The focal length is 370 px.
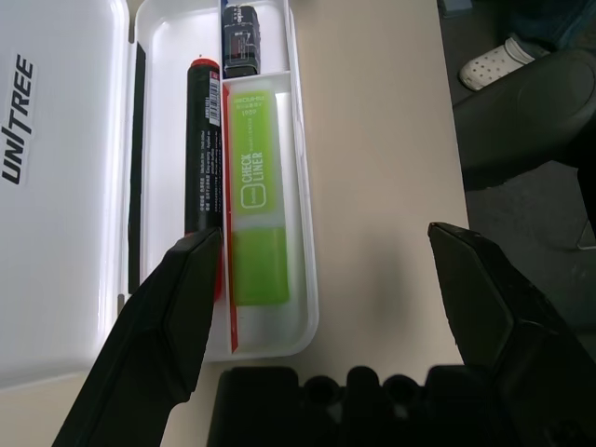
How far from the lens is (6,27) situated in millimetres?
140

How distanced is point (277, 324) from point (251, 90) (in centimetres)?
11.6

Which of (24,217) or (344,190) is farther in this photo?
(344,190)

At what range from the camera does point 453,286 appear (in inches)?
4.08

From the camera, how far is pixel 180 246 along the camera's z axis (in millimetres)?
103

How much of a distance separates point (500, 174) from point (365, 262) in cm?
26.2

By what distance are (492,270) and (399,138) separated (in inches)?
4.48

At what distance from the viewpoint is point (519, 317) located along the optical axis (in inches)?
2.89

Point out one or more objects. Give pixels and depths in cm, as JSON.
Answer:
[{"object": "red marker", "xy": [203, 149], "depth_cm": 17.5}, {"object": "light green highlighter", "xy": [258, 213], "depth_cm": 16.7}]

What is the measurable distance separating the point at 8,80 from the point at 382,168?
0.160 meters

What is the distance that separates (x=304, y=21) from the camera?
0.206 meters

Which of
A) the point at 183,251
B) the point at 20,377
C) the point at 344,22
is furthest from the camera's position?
the point at 344,22

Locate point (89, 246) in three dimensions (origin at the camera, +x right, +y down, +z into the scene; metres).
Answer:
(-0.091, 0.010, 0.159)

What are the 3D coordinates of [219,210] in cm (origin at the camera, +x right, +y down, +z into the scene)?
(-3.7, -0.6, 17.0)

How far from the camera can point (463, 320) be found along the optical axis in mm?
97

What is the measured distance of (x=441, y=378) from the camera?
2.49 inches

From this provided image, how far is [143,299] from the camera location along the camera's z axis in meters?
0.085

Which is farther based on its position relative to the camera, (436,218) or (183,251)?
(436,218)
